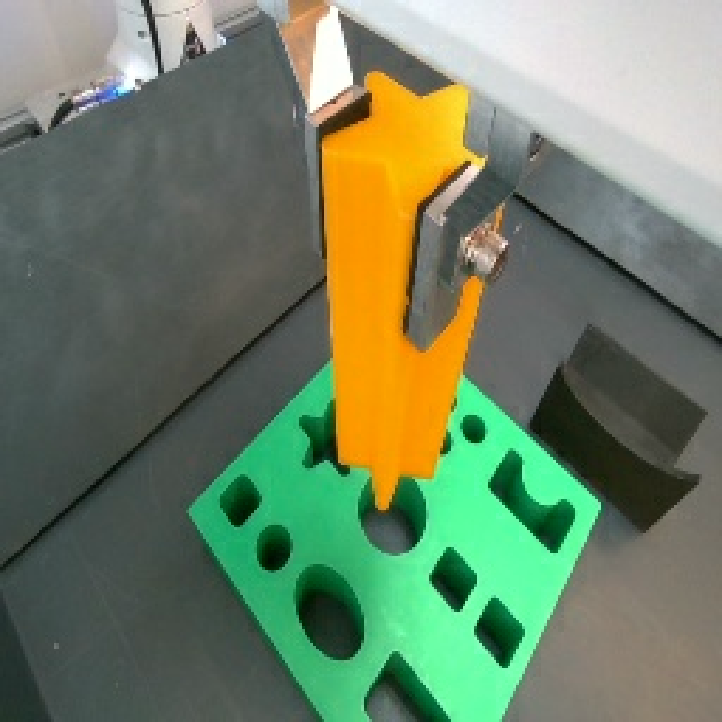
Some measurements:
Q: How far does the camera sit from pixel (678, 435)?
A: 0.418 meters
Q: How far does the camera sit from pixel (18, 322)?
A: 0.348 meters
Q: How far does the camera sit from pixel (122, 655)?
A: 0.333 meters
